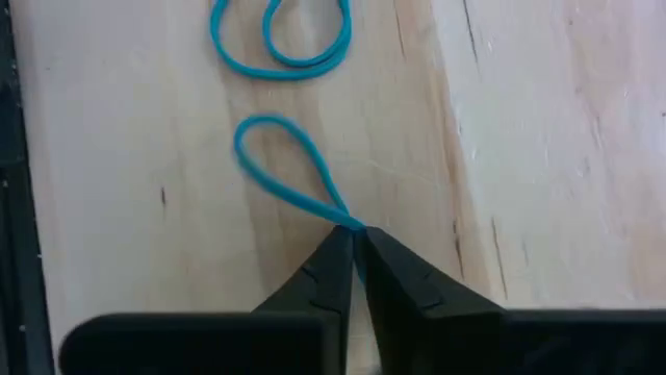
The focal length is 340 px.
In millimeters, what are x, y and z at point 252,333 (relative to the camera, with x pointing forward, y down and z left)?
(35, 15, 8)

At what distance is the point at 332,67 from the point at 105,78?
60 mm

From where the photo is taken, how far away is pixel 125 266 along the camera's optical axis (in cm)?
8.8

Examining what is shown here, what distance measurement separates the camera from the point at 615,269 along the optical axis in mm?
89

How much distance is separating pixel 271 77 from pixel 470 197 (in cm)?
6.1

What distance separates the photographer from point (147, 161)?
3.48 inches

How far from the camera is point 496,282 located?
8.8cm

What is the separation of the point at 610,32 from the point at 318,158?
0.279ft

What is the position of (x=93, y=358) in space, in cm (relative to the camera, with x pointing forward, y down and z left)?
(3.6, 1.8, 2.6)

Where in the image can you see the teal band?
[353, 221]

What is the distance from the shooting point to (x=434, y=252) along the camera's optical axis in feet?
0.290

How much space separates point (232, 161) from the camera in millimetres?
89

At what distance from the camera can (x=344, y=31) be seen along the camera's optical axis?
89 millimetres

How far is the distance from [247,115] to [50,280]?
0.216 feet

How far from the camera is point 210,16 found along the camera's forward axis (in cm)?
8.9
